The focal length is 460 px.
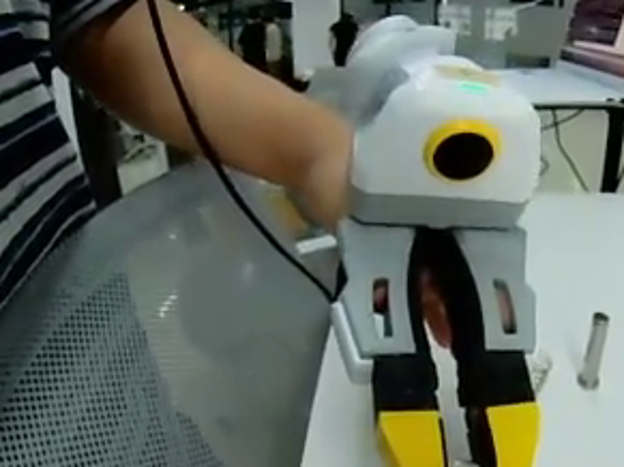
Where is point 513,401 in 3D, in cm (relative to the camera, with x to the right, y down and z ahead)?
(7.1, 6.1, 14.4)

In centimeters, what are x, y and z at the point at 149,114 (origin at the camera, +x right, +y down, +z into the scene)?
(-11.6, -8.2, 29.2)

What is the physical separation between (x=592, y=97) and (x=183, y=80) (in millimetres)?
572

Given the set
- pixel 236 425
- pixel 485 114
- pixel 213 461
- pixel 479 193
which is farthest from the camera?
pixel 236 425

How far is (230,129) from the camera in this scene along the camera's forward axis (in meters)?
0.276

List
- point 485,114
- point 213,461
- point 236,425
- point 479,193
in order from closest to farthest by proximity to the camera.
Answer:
point 485,114 < point 479,193 < point 213,461 < point 236,425

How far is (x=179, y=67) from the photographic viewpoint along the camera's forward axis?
0.273 meters

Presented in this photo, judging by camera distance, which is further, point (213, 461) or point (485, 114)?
point (213, 461)

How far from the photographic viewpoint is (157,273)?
0.294m

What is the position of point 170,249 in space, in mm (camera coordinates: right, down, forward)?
(-100, 7, 308)

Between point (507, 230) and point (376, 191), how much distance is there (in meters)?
0.062

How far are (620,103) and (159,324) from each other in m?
0.643

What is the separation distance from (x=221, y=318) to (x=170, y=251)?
0.060m

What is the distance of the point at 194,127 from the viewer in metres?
0.274

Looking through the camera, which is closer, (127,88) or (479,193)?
(479,193)

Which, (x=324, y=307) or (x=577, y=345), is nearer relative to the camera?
(x=577, y=345)

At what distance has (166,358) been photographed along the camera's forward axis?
10.78 inches

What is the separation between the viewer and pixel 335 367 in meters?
0.334

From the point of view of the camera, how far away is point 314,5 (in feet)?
16.839

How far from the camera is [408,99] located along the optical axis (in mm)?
150

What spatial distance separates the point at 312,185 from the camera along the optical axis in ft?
0.852

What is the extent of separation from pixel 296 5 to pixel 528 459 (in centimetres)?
583.4

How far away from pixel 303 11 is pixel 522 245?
571.2cm
